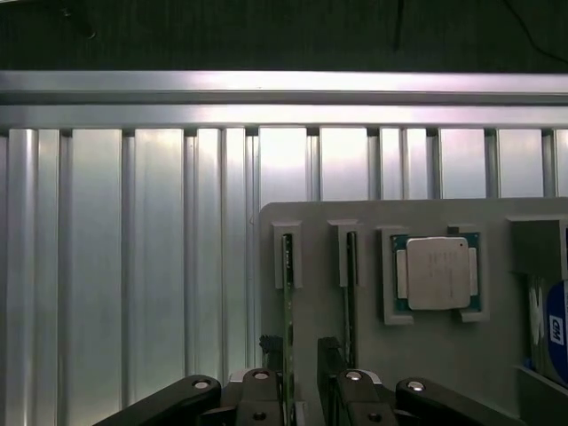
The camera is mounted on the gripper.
Where along the depth axis is pixel 536,319, counting from the camera? Roughly is fine. Answer in a sentence.
Answer: From the viewpoint of this photo, pixel 536,319 is 21 cm away.
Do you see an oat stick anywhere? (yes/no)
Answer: No
Pixel 59,117 or pixel 524,24: which one is farther away from the camera? Answer in a sentence.
Answer: Of pixel 59,117 and pixel 524,24, the more remote from the camera is pixel 524,24.
